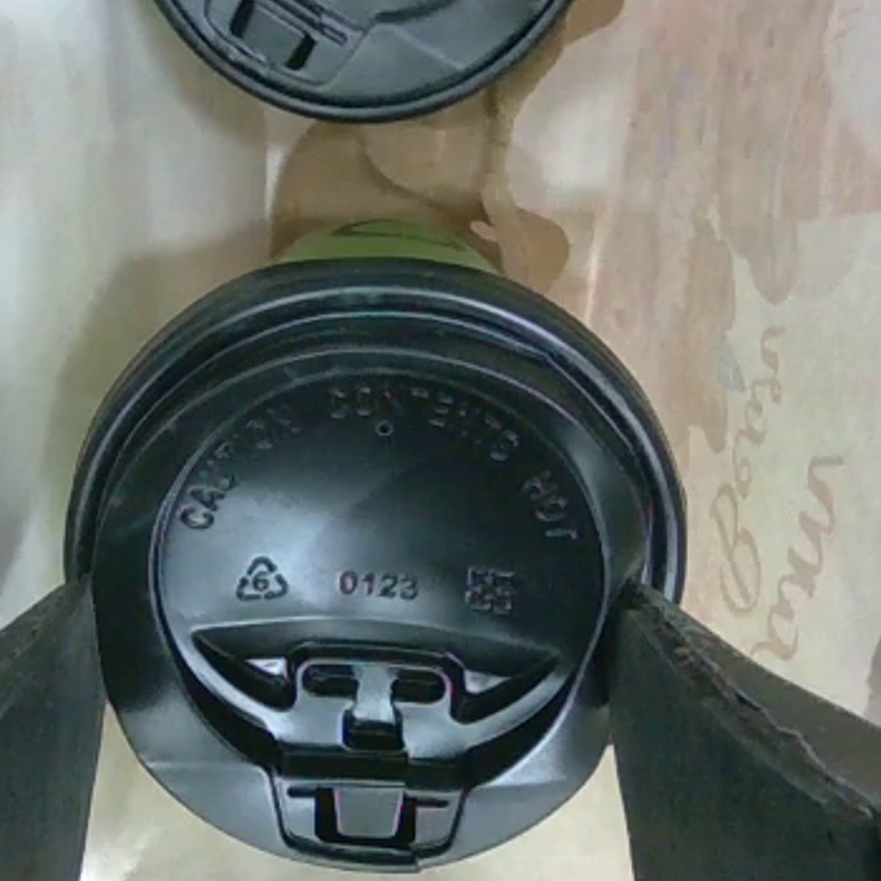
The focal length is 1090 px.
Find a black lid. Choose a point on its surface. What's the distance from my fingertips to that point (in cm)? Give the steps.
Where the fingertips would meet: at (357, 607), depth ≈ 15.0 cm
Black lid: at (378, 492), depth ≈ 13.8 cm
Forward = object depth − fingertip depth = 13.8 − 15.0 = -1.2 cm
Right of the fingertips ≈ 0.3 cm
Down from the fingertips ≈ -1.6 cm
Straight-line distance = √(forward² + right² + down²) = √((-1.2)² + 0.3² + (-1.6)²) = 2.0 cm
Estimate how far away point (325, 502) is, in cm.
13.9
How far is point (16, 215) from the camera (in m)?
0.260
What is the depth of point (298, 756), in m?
0.153
